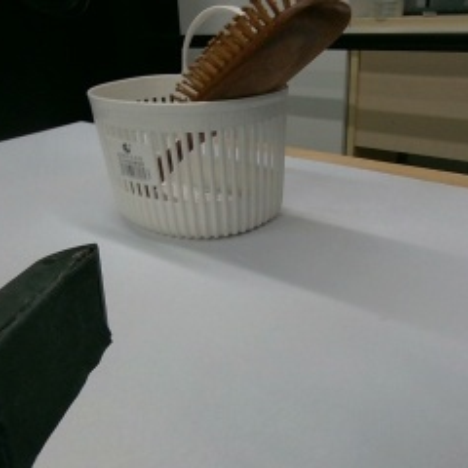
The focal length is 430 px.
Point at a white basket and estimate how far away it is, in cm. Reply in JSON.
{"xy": [194, 153], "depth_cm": 28.2}
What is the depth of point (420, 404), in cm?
17.9
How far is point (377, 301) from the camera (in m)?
0.244
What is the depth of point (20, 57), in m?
1.356
